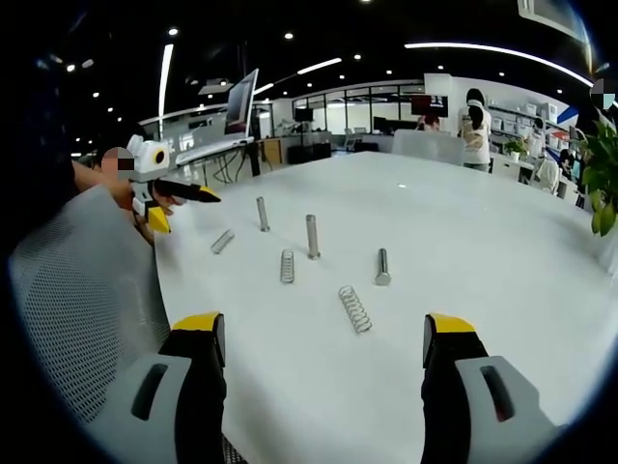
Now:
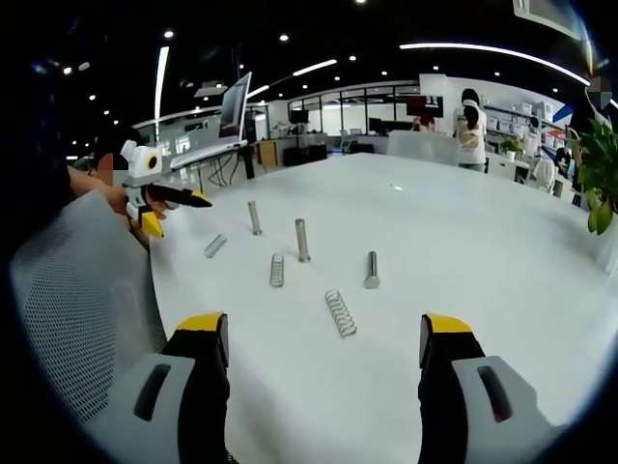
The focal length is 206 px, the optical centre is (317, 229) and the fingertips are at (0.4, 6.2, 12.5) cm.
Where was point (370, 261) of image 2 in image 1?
[380, 258]
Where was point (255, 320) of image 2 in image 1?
[264, 317]
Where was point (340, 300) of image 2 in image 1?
[354, 296]
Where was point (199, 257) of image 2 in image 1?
[206, 253]
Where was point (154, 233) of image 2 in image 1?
[161, 228]
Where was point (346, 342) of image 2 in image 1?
[359, 339]
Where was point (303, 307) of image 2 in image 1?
[315, 304]
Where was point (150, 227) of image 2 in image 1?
[156, 222]
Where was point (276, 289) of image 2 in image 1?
[286, 285]
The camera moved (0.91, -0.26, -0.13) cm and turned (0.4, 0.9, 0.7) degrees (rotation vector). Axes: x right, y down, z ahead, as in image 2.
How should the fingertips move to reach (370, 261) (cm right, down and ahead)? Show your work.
Same point in image 1: (380, 258)
Lens distortion: small
Corrected for the turn = (380, 258) rotated by (-0.4, -0.9, -0.7) degrees = (377, 259)
Parallax in x = 377 - 370 = 7 px, too small to triangulate
Depth by eye: about 24.7 cm
Right of the camera: about 6.5 cm
Down from the camera: about 4.0 cm
Offset = (right, down, depth) - fingertips = (6.5, 4.0, 24.7) - (0.4, 6.2, 12.5) = (6.1, -2.2, 12.2) cm
Between the fingers? no
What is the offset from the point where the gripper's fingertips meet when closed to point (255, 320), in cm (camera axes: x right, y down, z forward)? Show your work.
Same point in image 1: (264, 317)
Lens distortion: small
Corrected for the turn = (264, 317) rotated by (-0.4, -0.9, -0.7) degrees = (261, 320)
Parallax in x = 261 - 255 = 6 px, too small to triangulate
Depth by eye: about 18.7 cm
Right of the camera: about -6.3 cm
Down from the camera: about 9.3 cm
Offset = (right, down, depth) - fingertips = (-6.3, 9.3, 18.7) - (0.4, 6.2, 12.5) = (-6.7, 3.1, 6.2) cm
Between the fingers? no
